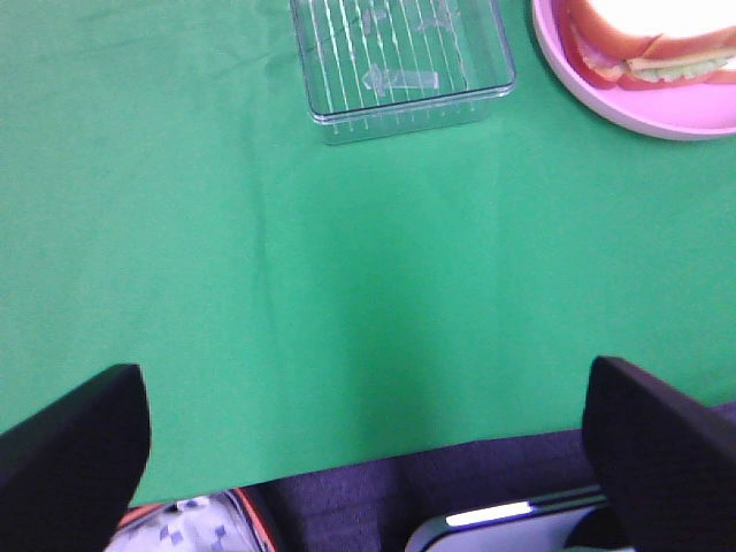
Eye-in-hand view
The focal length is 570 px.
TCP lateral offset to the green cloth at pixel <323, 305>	2.4 centimetres left
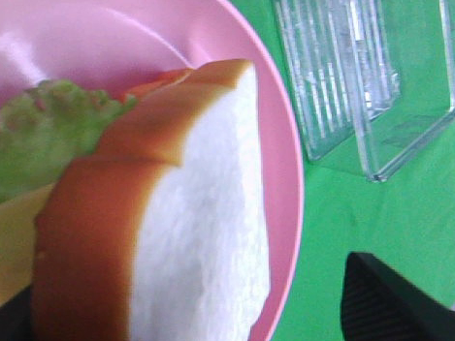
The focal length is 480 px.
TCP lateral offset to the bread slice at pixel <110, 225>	1.6 centimetres left
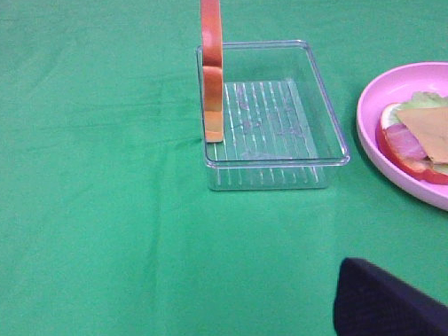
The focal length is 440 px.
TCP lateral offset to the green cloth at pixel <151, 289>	0.7 centimetres left
